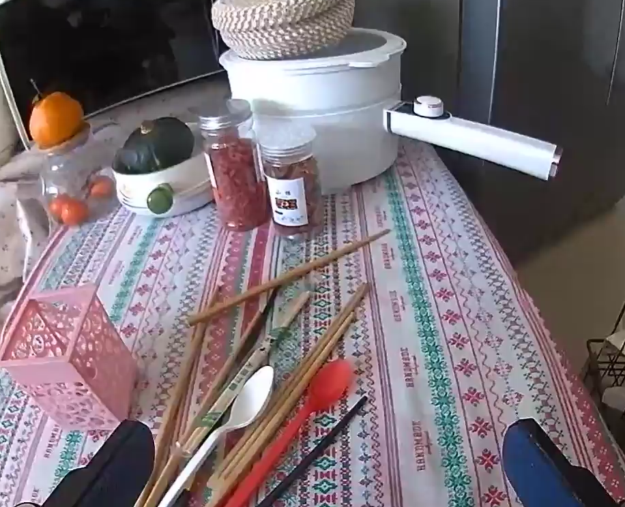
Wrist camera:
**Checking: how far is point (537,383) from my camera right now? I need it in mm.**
288

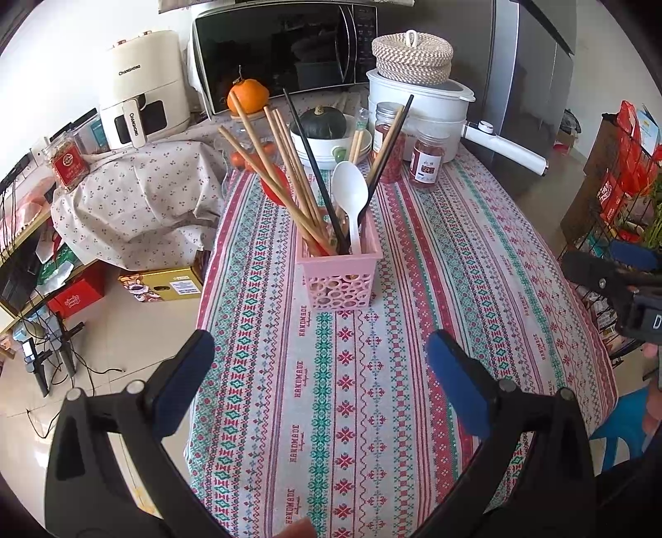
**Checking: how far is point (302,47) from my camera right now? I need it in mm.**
435

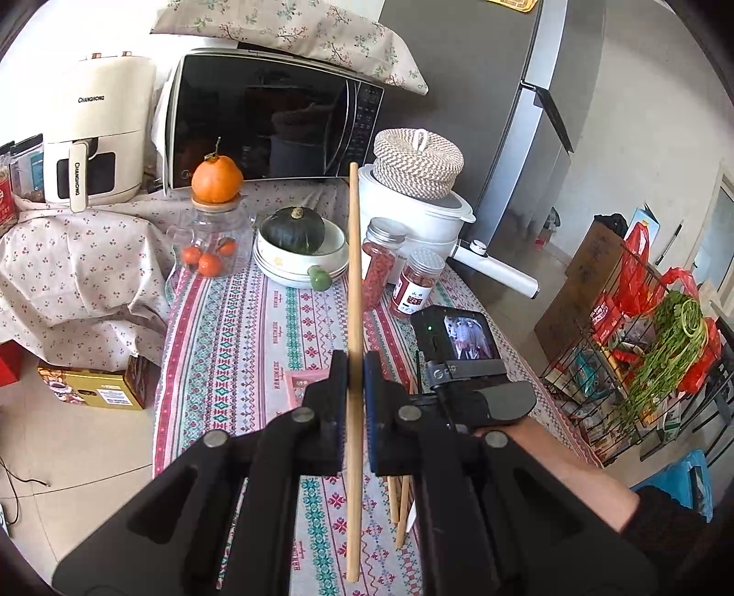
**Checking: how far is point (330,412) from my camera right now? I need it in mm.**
77

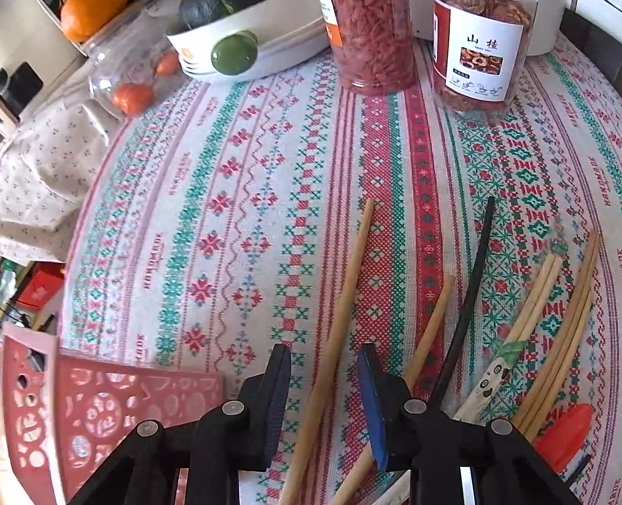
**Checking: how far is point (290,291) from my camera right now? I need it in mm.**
145

